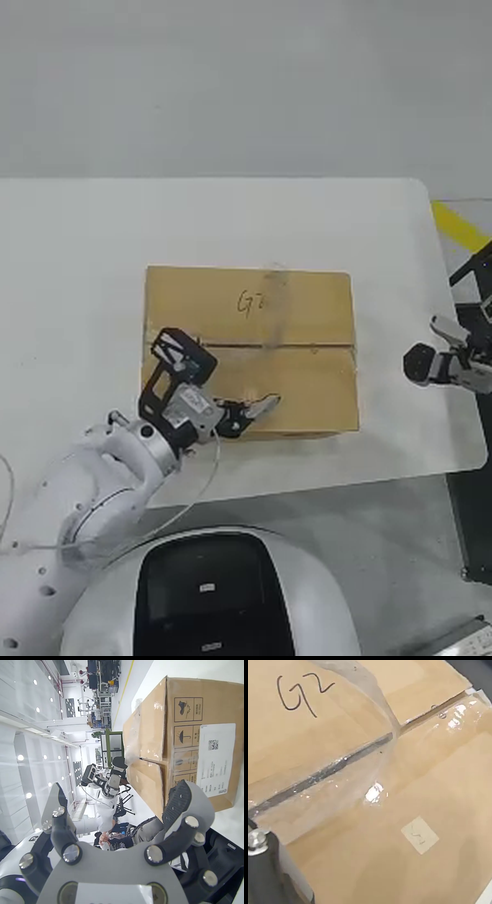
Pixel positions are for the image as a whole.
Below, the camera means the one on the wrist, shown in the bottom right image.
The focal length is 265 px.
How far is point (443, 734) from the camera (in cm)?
22.4
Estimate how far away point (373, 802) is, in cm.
16.8
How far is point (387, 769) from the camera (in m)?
0.185
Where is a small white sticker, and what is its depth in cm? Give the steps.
Pixel: (419, 836)
Opposite edges: (409, 822), (431, 847)
Apparent span = √((431 - 409)² + (847 - 822)²) = 33 px
Physical span ≈ 2.1 cm
Distance = focal length · physical span / apparent span = 265 · 2.1 / 33 = 16.9 cm
